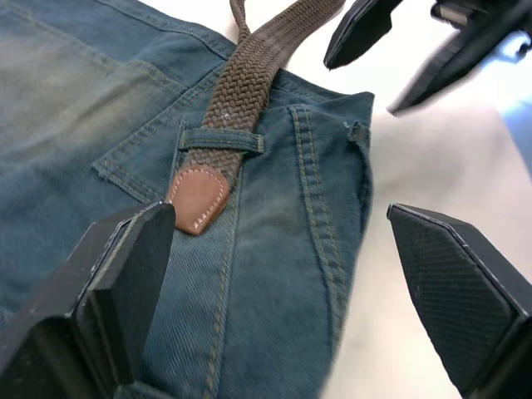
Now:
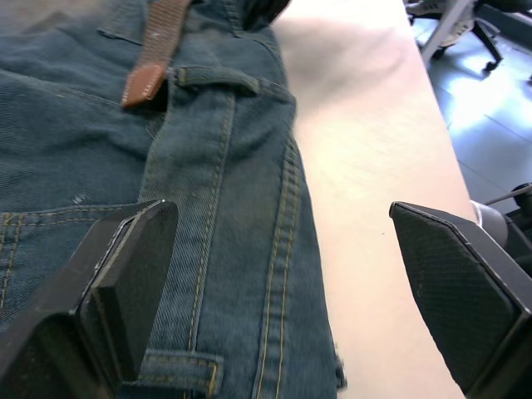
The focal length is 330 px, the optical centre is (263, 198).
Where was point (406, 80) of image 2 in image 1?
[472, 84]
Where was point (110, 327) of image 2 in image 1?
on the gripper
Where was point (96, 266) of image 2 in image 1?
on the gripper
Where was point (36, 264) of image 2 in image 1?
hidden
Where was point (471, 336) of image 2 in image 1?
on the gripper
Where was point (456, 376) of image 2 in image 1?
on the gripper
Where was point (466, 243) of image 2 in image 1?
on the gripper
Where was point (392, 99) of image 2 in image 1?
[459, 110]
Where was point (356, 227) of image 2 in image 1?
hidden
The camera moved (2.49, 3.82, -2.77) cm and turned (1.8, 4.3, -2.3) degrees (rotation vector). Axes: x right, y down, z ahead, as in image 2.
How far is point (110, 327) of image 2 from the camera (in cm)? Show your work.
In image 1: it moves with the camera, so can't triangulate
Depth ≈ 6.2 cm
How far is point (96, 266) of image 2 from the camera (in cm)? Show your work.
In image 1: it moves with the camera, so can't triangulate
Depth ≈ 6.1 cm
